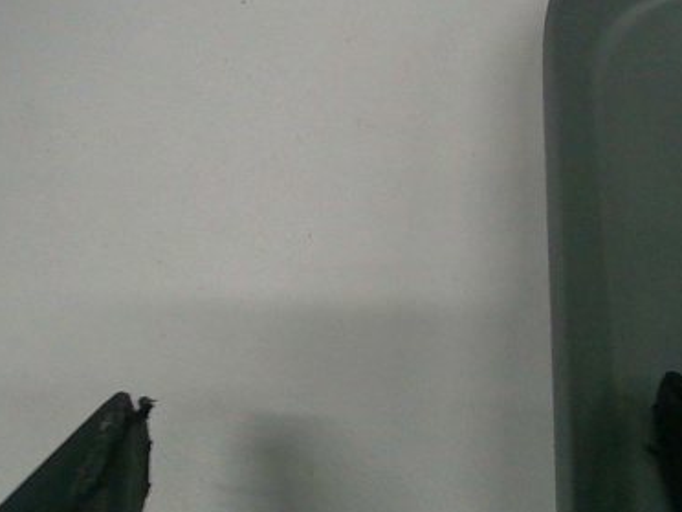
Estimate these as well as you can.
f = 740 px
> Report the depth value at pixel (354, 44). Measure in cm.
15.6 centimetres.
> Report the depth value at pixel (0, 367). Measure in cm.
13.8 centimetres.
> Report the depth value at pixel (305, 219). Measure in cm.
13.8 centimetres.
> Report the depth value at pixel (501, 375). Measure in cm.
11.5 centimetres.
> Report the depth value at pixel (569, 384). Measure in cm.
10.0 centimetres.
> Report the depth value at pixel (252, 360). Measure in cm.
12.6 centimetres.
